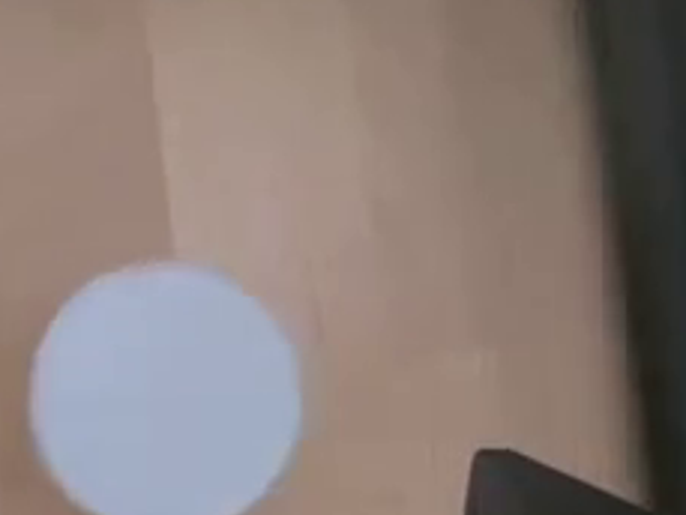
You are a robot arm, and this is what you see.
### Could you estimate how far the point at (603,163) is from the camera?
Approx. 0.244 meters.

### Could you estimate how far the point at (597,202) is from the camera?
Approx. 0.243 meters.

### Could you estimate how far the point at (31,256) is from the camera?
Approx. 0.215 meters.

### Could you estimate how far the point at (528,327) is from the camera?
Approx. 0.236 meters.

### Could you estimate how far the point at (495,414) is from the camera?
Approx. 0.231 meters.

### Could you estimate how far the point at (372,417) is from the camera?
Approx. 0.226 meters.

